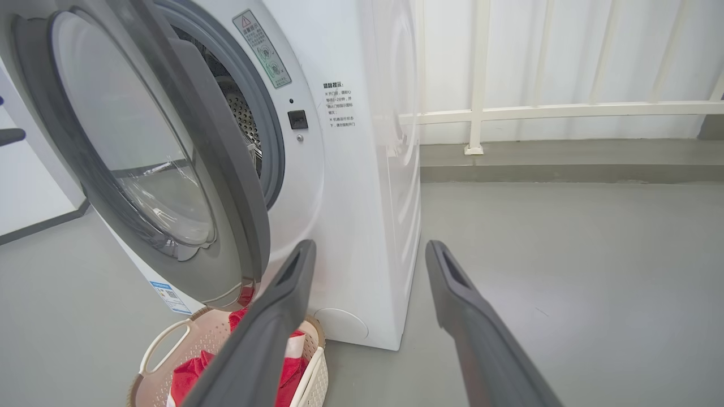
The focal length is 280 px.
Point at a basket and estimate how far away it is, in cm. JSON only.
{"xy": [205, 337], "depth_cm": 56.7}
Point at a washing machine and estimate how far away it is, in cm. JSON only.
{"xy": [217, 106], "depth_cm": 21.7}
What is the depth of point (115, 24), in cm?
17.8
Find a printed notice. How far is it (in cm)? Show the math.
Position in the image: (337, 95)
Endpoints: (325, 106), (353, 102)
Size in pixels = √((353 - 325)² + (106 - 102)²) = 28 px
Actual size ≈ 3.2 cm
Distance from the camera = focal length × actual size / size in pixels = 280 × 3.2 / 28 = 32.0 cm
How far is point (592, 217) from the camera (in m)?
0.873
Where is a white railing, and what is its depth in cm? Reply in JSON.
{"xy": [473, 115], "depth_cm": 116.8}
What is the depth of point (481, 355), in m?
0.064
